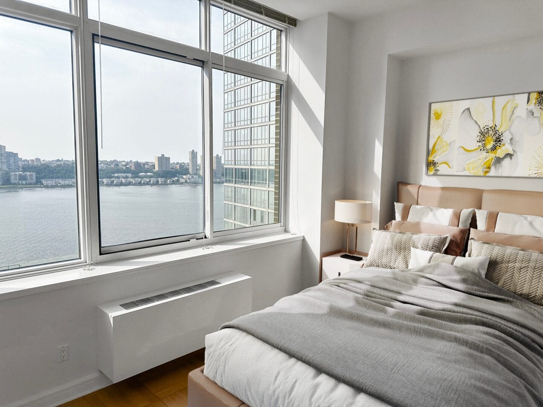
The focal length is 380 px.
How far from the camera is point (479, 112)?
3.10 m

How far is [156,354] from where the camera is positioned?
8.11 ft

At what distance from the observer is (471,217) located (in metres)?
2.99

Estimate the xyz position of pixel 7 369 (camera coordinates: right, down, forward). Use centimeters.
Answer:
(-144, 91, 207)

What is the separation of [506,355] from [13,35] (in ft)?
9.90

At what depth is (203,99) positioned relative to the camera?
3141 millimetres

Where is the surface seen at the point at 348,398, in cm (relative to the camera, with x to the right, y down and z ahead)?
(29, 73, 142)

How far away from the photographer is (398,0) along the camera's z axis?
312 cm

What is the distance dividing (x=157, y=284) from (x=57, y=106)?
1.34 m

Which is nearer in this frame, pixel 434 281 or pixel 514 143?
pixel 434 281

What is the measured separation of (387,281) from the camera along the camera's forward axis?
2414 millimetres

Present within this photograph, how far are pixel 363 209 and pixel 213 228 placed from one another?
1.32 metres

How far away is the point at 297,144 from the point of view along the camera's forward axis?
3.76 meters

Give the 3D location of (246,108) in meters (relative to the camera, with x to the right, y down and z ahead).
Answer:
(-0.24, -0.88, 3.52)

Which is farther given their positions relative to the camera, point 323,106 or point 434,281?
point 323,106

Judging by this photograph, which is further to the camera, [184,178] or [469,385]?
[184,178]

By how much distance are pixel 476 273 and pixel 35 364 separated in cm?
265

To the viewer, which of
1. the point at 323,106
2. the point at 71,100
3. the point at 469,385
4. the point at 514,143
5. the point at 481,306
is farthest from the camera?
the point at 323,106

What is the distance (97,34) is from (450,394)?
274cm

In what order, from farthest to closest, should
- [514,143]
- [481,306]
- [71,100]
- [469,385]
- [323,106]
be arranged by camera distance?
[323,106], [514,143], [71,100], [481,306], [469,385]

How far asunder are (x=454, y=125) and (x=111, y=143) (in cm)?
276

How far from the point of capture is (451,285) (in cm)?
228

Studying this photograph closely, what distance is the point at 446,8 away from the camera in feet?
9.96
